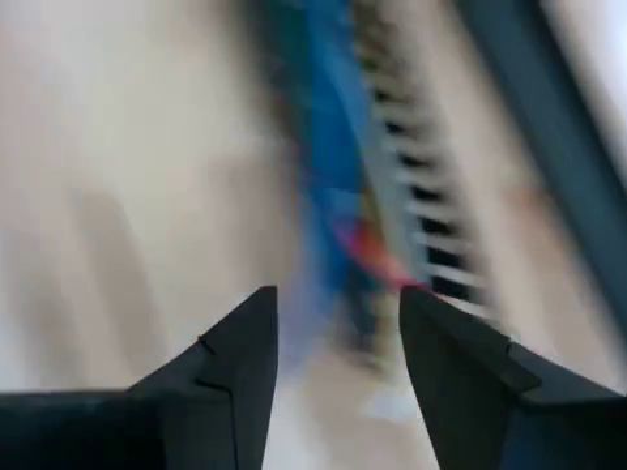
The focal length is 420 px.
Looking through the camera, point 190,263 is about 0.175 m away.
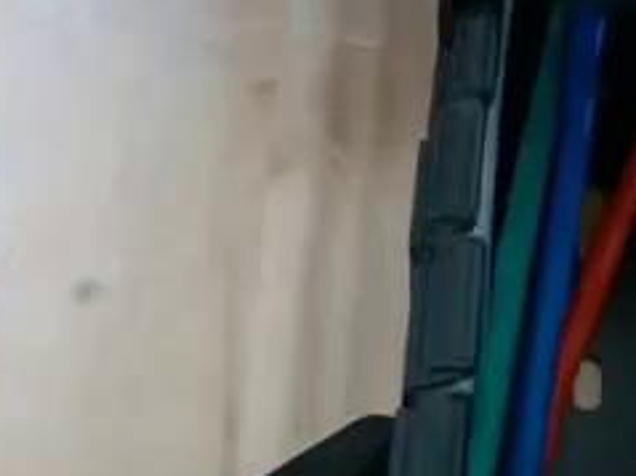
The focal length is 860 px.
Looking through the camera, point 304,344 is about 0.120 m away.
